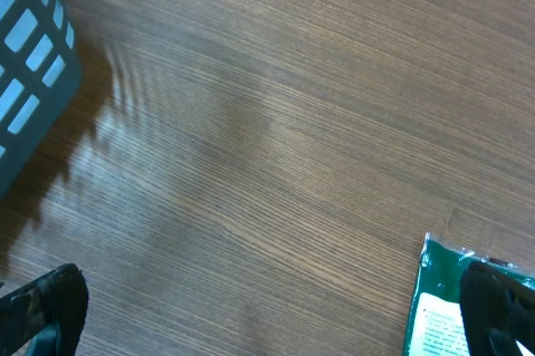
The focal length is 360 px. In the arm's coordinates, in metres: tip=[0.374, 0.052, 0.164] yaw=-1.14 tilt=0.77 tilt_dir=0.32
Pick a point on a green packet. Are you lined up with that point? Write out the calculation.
Green packet: pixel (435, 337)
Going straight down, the gripper lands at: (249, 274)
Error right in the picture ~ 0.133 m
Error up in the picture ~ -0.044 m
Picture right, in the arm's axes = (cos(yaw), sin(yaw)) = (cos(-1.14), sin(-1.14)) = (0.418, -0.909)
Picture up, in the arm's axes = (-sin(yaw), cos(yaw)) = (0.909, 0.418)
Move = error right * picture right + error up * picture up = 0.133 * (0.418, -0.909) + (-0.044) * (0.909, 0.418) = (0.016, -0.139) m
Target = tip + move = (0.374, 0.052) + (0.016, -0.139) = (0.390, -0.087) m
Length of the move = sqrt(0.016**2 + (-0.139)**2) = 0.140 m
Lined up (within 0.02 m)? 0.140 >= 0.02, so no
